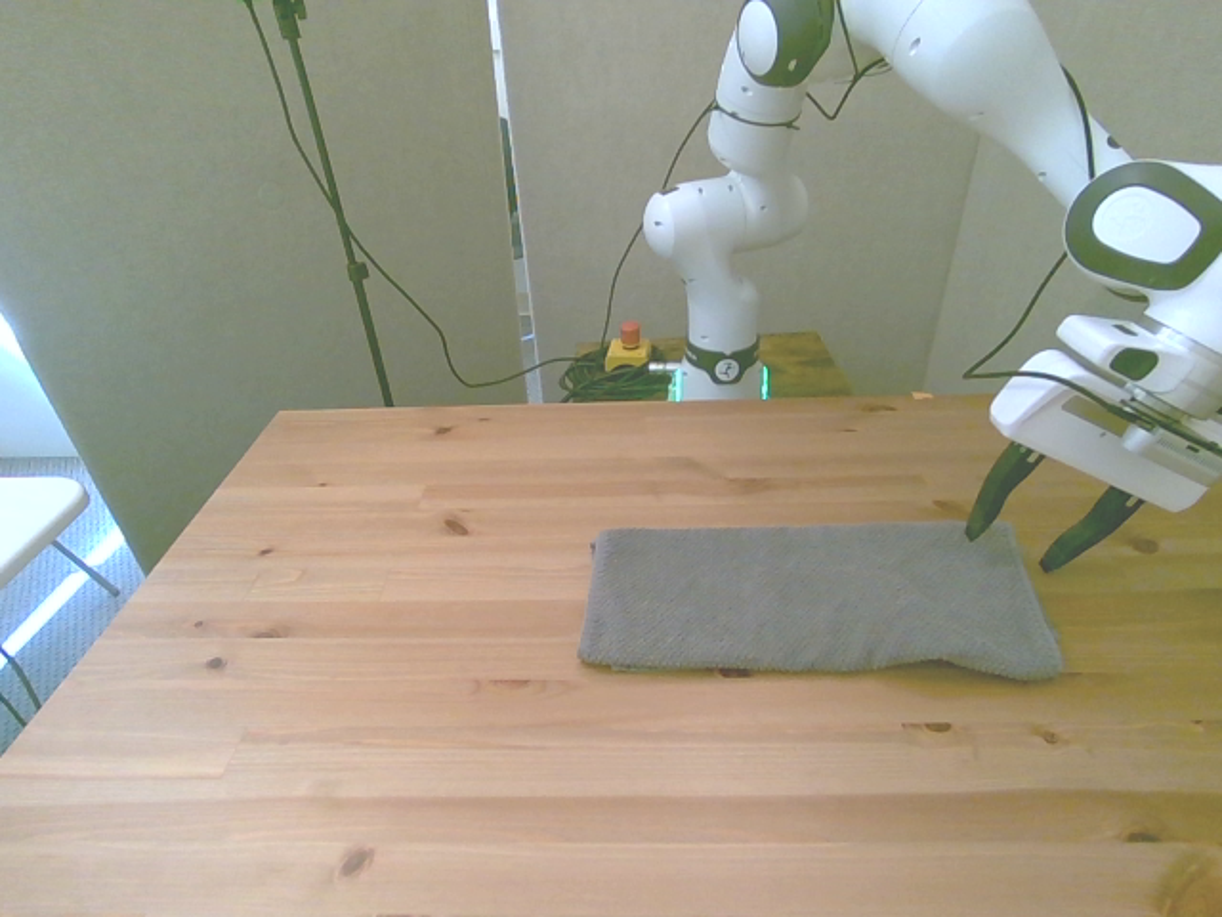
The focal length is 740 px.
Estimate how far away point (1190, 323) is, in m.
0.54
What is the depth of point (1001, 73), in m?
0.64
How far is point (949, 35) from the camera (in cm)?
62.8
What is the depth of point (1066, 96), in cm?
66.2
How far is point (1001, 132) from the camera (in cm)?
68.8
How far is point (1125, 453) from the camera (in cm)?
59.9
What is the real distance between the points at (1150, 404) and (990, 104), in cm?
29.8
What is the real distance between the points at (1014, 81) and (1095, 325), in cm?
23.8
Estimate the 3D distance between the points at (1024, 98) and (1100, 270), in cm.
19.3
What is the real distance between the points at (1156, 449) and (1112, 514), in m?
0.07
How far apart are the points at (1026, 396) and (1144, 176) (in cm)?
17.6
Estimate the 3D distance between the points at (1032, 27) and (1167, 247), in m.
0.23
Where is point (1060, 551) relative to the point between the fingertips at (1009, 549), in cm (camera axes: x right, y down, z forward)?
4.5, 0.1, -0.3
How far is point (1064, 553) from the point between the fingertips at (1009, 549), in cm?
4.6
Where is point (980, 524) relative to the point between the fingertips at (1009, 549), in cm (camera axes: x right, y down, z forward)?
-3.8, -2.5, -2.5
